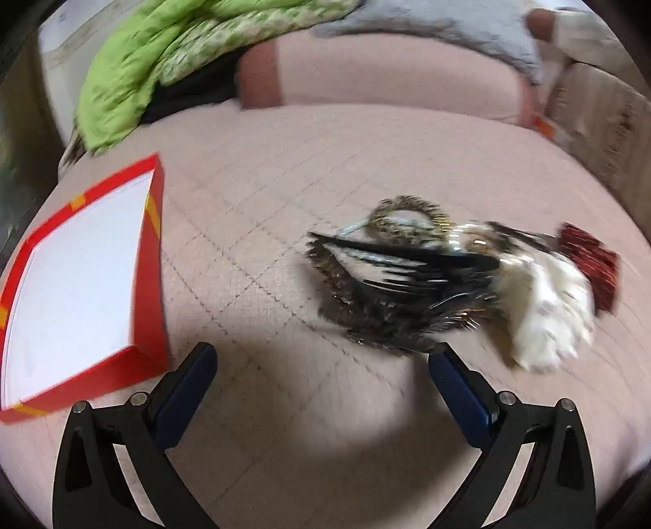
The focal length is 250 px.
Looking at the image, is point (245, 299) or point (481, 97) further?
point (481, 97)

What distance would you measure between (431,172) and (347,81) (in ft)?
1.021

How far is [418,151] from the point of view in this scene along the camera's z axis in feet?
0.753

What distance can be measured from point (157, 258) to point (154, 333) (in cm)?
6.4

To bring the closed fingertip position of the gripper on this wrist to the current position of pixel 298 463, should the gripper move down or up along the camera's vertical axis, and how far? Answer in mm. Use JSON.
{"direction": "down", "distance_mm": 39}

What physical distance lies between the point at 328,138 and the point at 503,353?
263 millimetres

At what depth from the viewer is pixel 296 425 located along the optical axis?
0.284 feet

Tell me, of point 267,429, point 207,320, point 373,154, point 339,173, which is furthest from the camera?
point 373,154

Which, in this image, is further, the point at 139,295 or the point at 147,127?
the point at 147,127

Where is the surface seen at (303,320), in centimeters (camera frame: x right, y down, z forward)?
(-1.0, 2.3, 11.7)

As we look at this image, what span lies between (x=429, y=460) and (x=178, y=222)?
21.8 centimetres

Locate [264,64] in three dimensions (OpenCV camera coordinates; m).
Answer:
(-0.108, -0.379, 0.328)

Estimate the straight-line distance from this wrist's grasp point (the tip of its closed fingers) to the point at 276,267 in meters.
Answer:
0.047

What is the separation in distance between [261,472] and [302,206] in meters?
0.160

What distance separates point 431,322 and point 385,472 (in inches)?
2.65

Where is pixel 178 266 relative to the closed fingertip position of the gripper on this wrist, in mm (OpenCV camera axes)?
(-93, -39, 12)

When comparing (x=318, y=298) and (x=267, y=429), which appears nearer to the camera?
(x=267, y=429)

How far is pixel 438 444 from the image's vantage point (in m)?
0.076

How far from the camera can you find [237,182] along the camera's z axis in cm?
20.1

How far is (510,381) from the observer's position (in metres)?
0.088

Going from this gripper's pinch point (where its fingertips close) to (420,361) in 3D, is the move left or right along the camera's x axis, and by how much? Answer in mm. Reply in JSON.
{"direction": "right", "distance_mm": 43}

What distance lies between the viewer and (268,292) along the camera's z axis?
12.8cm

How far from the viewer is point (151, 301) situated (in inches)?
4.40

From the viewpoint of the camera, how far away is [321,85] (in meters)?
0.367

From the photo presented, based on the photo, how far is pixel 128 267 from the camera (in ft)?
0.476

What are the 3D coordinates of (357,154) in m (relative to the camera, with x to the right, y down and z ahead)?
(0.032, -0.116, 0.224)

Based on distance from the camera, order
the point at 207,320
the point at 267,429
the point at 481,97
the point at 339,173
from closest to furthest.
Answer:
the point at 267,429 → the point at 207,320 → the point at 339,173 → the point at 481,97
